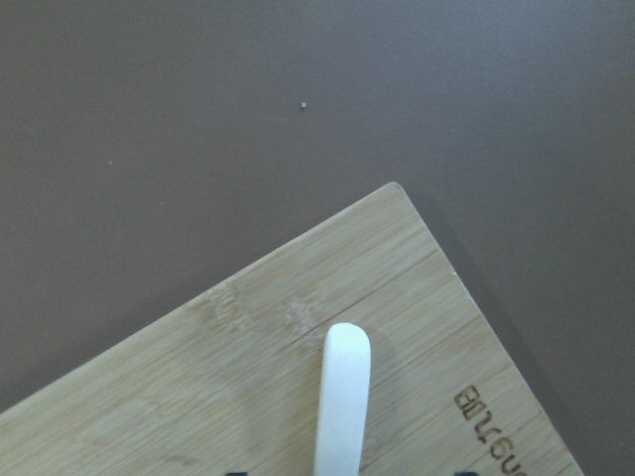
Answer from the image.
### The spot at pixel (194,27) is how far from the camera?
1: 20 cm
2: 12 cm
1

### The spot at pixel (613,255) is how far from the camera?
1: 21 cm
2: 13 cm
1

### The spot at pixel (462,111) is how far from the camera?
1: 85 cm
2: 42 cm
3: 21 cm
3

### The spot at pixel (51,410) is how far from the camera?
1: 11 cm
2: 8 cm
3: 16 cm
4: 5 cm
3

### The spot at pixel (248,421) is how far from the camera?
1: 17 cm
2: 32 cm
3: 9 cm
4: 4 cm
1

